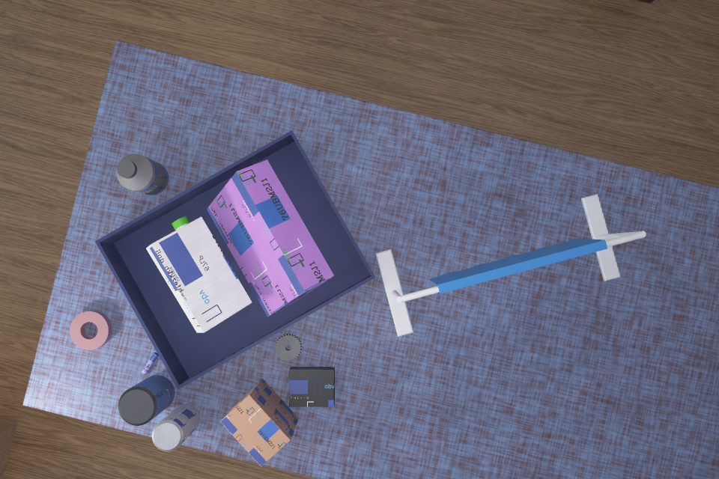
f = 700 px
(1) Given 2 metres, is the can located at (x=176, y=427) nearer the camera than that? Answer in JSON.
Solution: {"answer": true}
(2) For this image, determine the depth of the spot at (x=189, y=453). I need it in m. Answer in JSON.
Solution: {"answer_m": 2.23}
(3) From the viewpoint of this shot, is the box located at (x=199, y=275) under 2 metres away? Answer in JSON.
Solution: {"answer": true}
